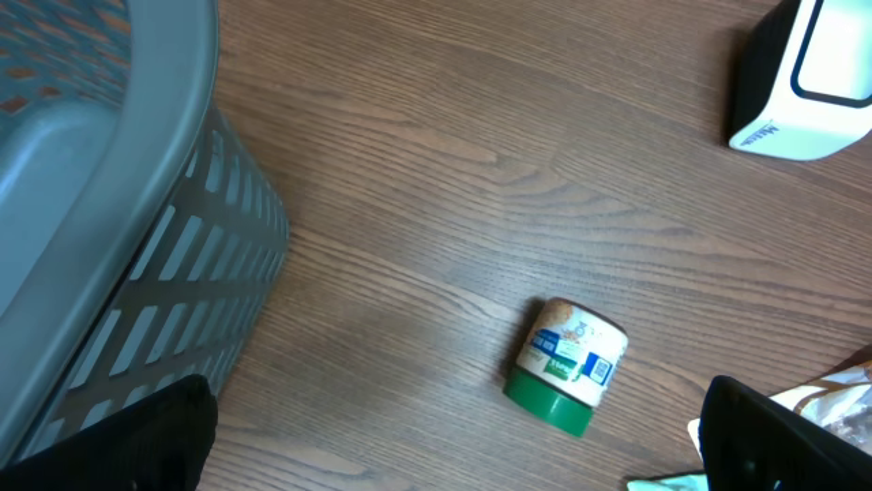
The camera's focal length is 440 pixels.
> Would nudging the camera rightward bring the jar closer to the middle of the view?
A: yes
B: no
A
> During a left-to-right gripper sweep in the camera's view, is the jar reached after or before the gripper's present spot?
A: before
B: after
B
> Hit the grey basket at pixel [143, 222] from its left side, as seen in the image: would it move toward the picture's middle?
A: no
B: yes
B
